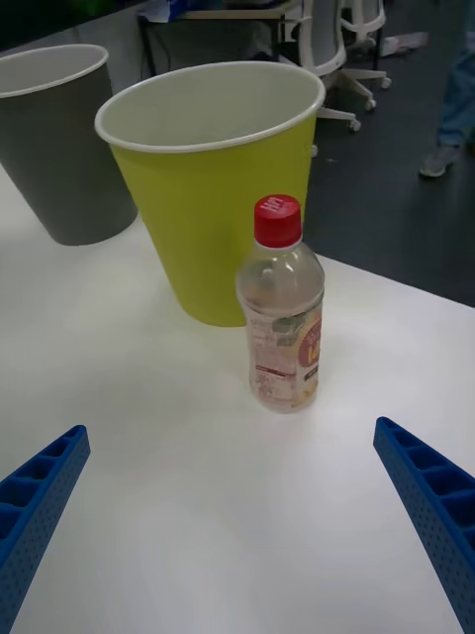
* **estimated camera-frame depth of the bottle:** 11 in
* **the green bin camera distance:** 12 in
